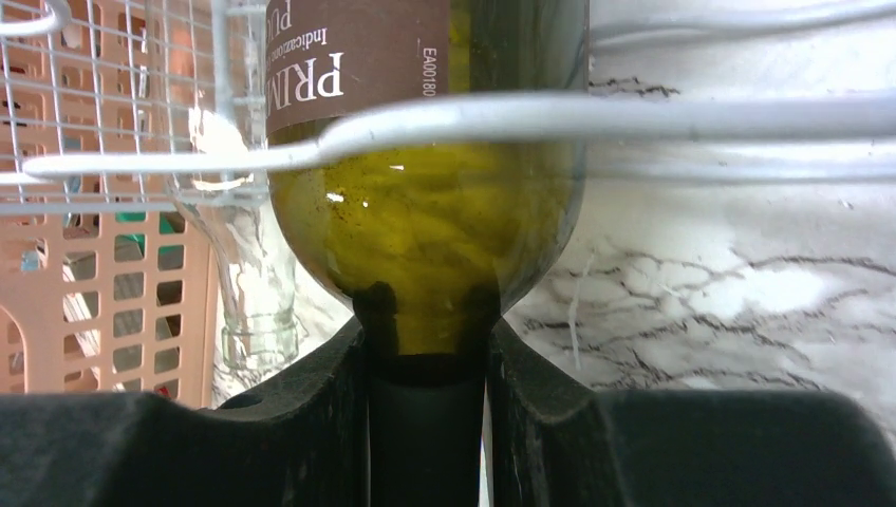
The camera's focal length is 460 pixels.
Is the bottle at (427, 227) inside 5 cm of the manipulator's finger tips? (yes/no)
no

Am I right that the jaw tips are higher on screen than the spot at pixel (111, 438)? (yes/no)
yes

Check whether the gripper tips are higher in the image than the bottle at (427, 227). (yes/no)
no

